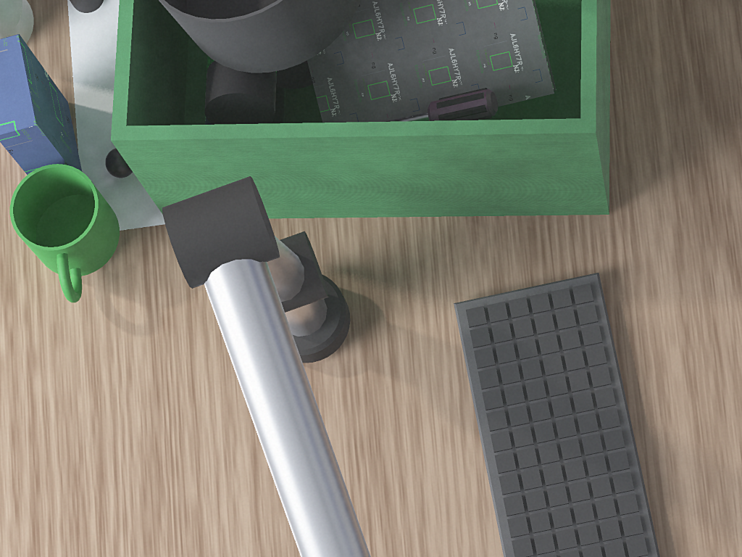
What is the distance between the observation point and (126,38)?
220.3 centimetres

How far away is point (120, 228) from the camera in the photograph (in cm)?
239.2

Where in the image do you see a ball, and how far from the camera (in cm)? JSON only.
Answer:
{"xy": [117, 164], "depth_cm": 238.1}

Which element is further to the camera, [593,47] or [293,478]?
[593,47]

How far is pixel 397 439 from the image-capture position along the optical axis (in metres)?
2.303

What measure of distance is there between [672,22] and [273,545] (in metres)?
0.590

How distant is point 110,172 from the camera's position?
7.837ft

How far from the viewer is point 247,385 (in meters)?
1.792

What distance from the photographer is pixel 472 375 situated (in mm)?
2296

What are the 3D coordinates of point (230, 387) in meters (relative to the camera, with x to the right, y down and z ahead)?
(-0.125, 0.097, 2.337)

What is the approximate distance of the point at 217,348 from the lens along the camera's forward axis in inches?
92.47

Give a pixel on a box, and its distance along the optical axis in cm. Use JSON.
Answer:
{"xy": [32, 111], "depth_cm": 224.7}

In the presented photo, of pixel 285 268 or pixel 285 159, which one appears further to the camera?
pixel 285 159

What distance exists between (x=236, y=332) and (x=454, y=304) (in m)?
0.558

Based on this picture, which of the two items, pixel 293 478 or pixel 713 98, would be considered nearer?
pixel 293 478

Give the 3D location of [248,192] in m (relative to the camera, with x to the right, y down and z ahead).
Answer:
(-0.082, -0.058, 1.774)

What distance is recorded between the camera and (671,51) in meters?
2.368

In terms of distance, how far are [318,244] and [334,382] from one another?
0.128 meters

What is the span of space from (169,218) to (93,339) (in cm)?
60.8
